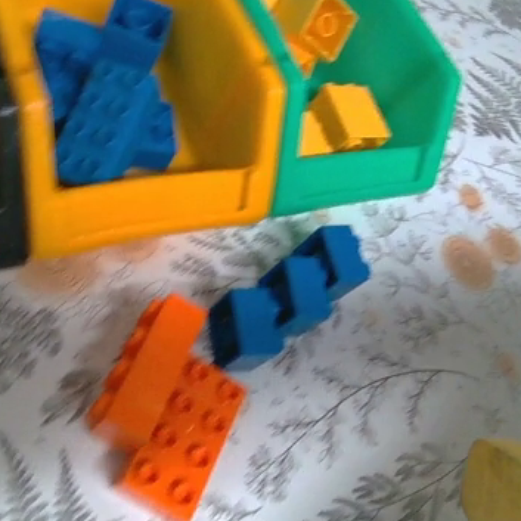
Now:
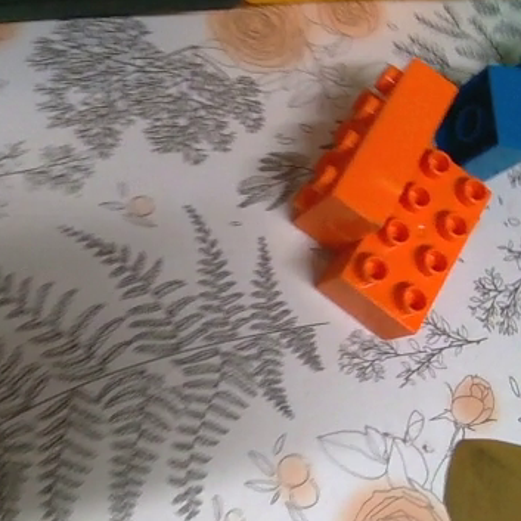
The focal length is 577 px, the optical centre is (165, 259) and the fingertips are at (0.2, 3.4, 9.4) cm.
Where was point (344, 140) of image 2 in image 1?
[120, 365]
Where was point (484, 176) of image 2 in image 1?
[246, 370]
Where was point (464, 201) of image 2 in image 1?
[222, 401]
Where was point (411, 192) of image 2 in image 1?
[178, 400]
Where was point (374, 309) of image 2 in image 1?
[156, 504]
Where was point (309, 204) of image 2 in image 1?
[98, 418]
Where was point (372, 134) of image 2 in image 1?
[139, 359]
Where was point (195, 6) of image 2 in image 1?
out of view
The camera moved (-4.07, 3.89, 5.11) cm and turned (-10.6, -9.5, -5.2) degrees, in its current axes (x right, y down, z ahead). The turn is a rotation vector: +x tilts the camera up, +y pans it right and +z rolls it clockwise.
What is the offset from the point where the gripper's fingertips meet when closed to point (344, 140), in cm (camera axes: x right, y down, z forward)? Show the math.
Match in image 1: (120, 365)
Lens distortion: small
Corrected for the turn = (120, 365) rotated by (10.6, 9.5, 5.2) degrees = (212, 257)
Parallax in x = 212 - 344 = -132 px
Pixels from centre = 212 - 165 = 47 px
Depth = (focal length * move right - pixels from centre * move ahead) / parallax = (577 * (-4.07) - 47 * 5.11) / (-132) = (-2348.39 - 240.17) / (-132) = -2588.56 / (-132) = 19.6 cm
Right of the camera = (x - centre x) * depth / focal length = (344 - 165) * 19.6 / 577 = 6.1 cm
Down from the camera = (y - centre y) * depth / focal length = (140 - 259) * 19.6 / 577 = -4.0 cm
From the fingertips = (right, down, depth) - fingertips = (6.1, -4.0, 19.6) - (0.2, 3.4, 9.4) = (5.9, -7.4, 10.2) cm
Between the fingers? no
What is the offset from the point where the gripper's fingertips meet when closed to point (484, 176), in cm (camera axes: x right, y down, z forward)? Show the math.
Match in image 1: (246, 370)
Lens distortion: small
Corrected for the turn = (246, 370) rotated by (10.6, 9.5, 5.2) degrees = (338, 275)
Parallax in x = 338 - 484 = -146 px
Pixels from centre = 338 - 165 = 173 px
Depth = (focal length * move right - pixels from centre * move ahead) / parallax = (577 * (-4.07) - 173 * 5.11) / (-146) = (-2348.39 - 884.03) / (-146) = -3232.42 / (-146) = 22.1 cm
Right of the camera = (x - centre x) * depth / focal length = (484 - 165) * 22.1 / 577 = 12.2 cm
Down from the camera = (y - centre y) * depth / focal length = (176 - 259) * 22.1 / 577 = -3.2 cm
From the fingertips = (right, down, depth) - fingertips = (12.2, -3.2, 22.1) - (0.2, 3.4, 9.4) = (12.0, -6.6, 12.7) cm
Between the fingers? no
